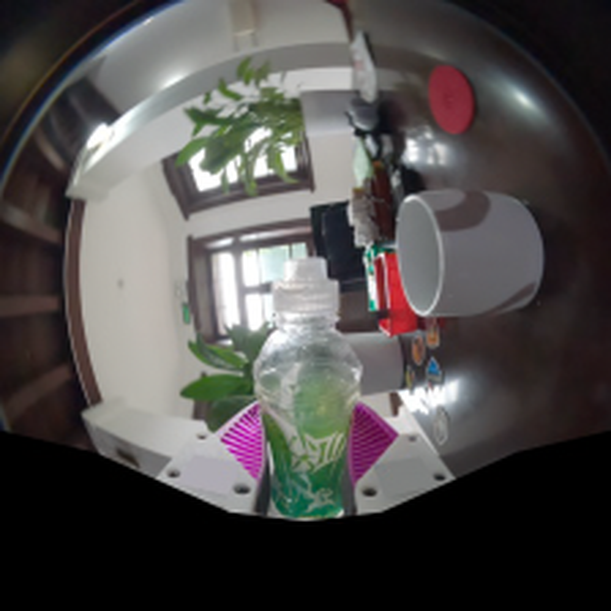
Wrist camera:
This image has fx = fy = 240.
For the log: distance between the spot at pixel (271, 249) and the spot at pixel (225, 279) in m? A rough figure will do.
Just about 1.0 m.
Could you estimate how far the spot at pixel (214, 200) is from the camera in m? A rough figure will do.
Somewhere near 3.4 m.
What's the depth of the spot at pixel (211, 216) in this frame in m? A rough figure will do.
The spot at pixel (211, 216) sits about 3.6 m away.
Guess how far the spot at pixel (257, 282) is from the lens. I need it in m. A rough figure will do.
I'd say 4.0 m.
